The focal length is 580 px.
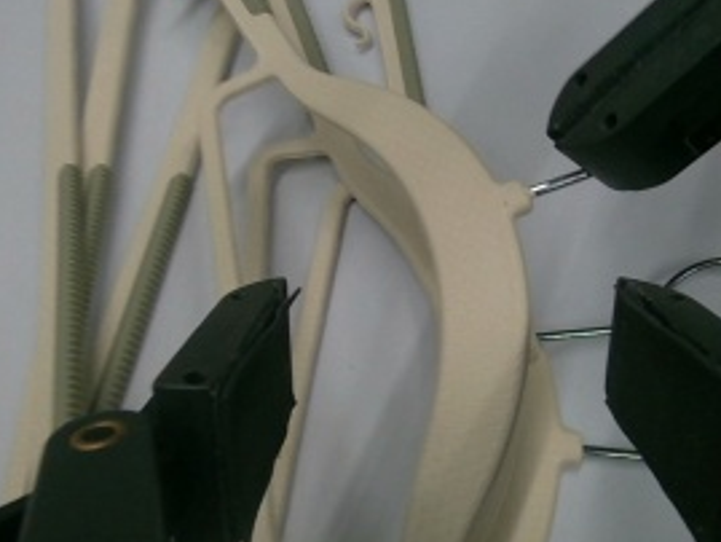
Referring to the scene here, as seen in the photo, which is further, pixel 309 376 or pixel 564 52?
pixel 564 52

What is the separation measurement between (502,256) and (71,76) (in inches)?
7.39

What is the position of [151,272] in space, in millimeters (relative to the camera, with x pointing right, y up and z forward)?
(-61, 0, 175)

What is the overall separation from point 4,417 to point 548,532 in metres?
0.145

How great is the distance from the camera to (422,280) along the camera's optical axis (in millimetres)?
163

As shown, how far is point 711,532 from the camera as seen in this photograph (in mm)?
70

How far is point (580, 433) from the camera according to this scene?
14.0cm

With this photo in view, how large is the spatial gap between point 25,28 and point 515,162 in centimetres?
20.4

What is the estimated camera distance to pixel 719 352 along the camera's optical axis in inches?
2.83

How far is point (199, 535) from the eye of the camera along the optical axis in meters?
0.072

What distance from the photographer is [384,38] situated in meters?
0.212

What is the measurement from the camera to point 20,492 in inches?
5.89

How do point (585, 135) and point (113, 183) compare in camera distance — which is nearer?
point (585, 135)

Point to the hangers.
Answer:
(454, 272)

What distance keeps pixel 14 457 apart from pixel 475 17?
0.204m

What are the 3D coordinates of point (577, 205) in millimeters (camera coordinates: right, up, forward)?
(65, 20, 171)

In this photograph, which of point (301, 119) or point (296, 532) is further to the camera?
point (301, 119)

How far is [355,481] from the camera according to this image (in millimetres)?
142
